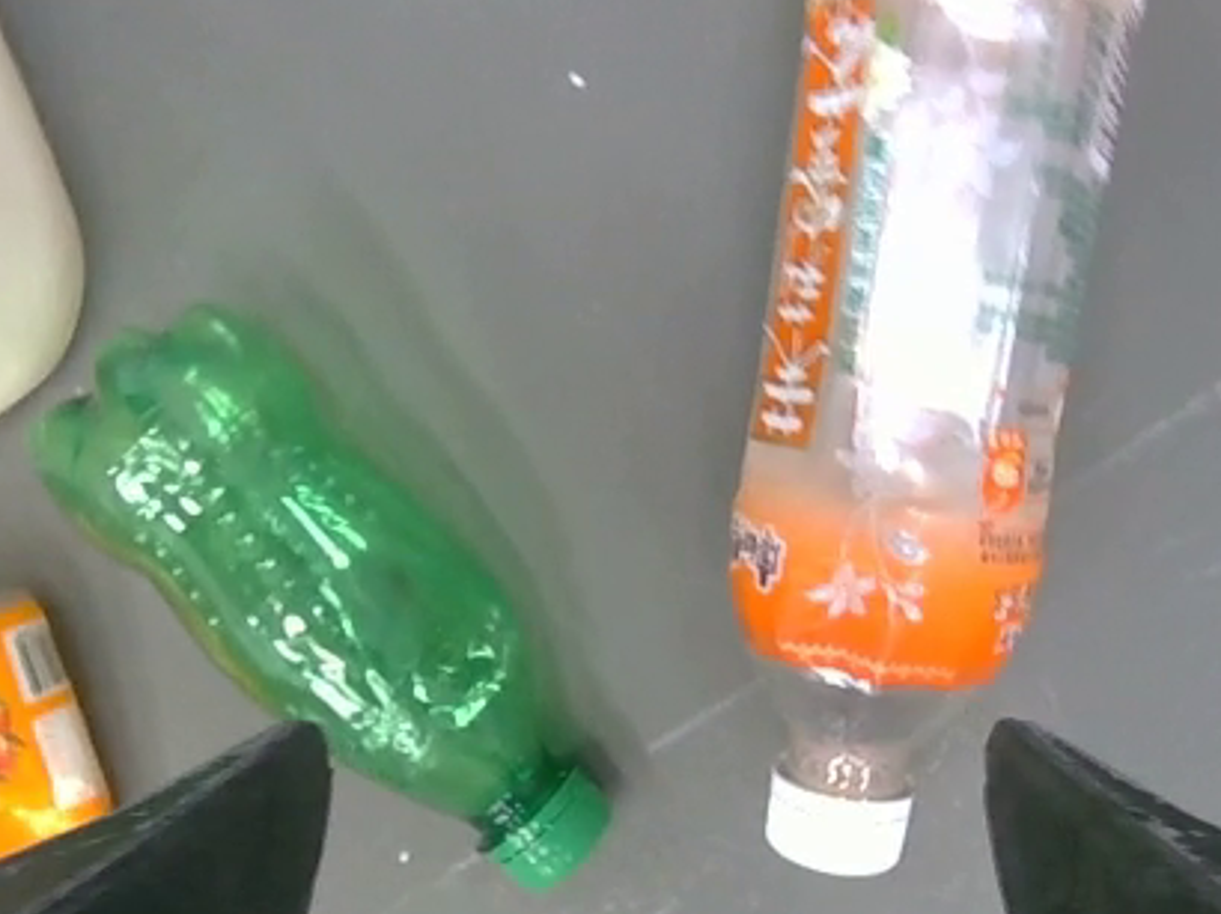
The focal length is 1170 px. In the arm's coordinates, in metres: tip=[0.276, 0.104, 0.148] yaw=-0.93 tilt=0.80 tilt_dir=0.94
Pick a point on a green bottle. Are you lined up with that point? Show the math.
Green bottle: pixel (314, 593)
Going straight down, the gripper lands at: (783, 645)
Gap right in the image ≈ -0.106 m
Gap up in the image ≈ 0.005 m
Image right, in the arm's axes = (cos(yaw), sin(yaw)) = (cos(-0.93), sin(-0.93)) = (0.598, -0.802)
Image up, in the arm's axes = (-sin(yaw), cos(yaw)) = (0.802, 0.598)
Move = gap right × image right + gap up × image up = -0.106 × (0.598, -0.802) + 0.005 × (0.802, 0.598) = (-0.059, 0.088) m
Target = tip + move = (0.276, 0.104) + (-0.059, 0.088) = (0.217, 0.192) m
Distance to move = √((-0.059)² + 0.088²) = 0.106 m
Lined up (within 0.02 m)? 0.106 ≥ 0.02, so no
